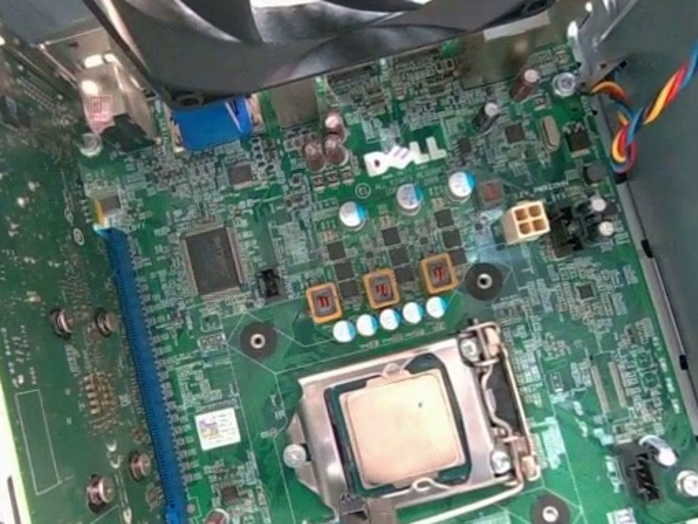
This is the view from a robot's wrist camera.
* **depth to the cpu at (x=402, y=424) (centimetres):** 16.5
* **true distance the cpu at (x=402, y=424) to the motherboard at (x=299, y=244) (centimetres):** 6.6
* **the motherboard at (x=299, y=244) depth (centimetres):** 17.9
* **the spot at pixel (x=687, y=203) depth (centimetres):** 16.4
* **the spot at pixel (x=457, y=405) camera distance (centimetres):** 16.7
